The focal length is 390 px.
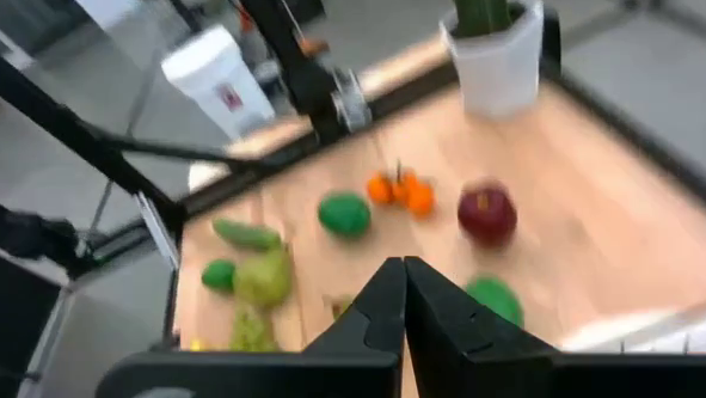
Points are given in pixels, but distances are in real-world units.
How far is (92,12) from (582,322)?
6072mm

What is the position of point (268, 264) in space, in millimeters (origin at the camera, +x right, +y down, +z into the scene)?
(-119, 92, 543)

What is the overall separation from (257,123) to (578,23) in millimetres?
1939

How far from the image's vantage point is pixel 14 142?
15.190ft

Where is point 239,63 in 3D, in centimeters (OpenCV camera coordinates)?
(-67.2, -80.0, 231.6)

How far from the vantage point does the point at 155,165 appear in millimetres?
2750

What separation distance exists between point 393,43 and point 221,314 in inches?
93.32

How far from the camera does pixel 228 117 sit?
2.461m

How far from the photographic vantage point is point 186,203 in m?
0.806

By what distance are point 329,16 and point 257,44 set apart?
35.10 inches

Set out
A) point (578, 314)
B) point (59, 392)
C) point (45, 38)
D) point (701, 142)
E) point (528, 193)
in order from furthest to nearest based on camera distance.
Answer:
point (45, 38)
point (59, 392)
point (701, 142)
point (528, 193)
point (578, 314)

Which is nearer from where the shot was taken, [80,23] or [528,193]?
[528,193]

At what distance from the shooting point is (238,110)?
7.998 feet

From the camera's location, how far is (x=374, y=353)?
0.057 metres

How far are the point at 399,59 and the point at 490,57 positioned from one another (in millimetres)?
329

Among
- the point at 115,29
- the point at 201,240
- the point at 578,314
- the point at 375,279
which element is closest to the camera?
the point at 375,279

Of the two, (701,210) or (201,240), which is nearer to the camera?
(701,210)

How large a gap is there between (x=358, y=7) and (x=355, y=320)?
11.422ft

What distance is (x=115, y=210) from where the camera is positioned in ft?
9.012

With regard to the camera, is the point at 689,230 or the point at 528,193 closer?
the point at 689,230

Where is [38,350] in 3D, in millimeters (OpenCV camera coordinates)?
(-1649, 797, 2041)

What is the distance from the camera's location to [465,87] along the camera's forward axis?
0.607 metres

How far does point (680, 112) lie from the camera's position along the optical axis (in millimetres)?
1423
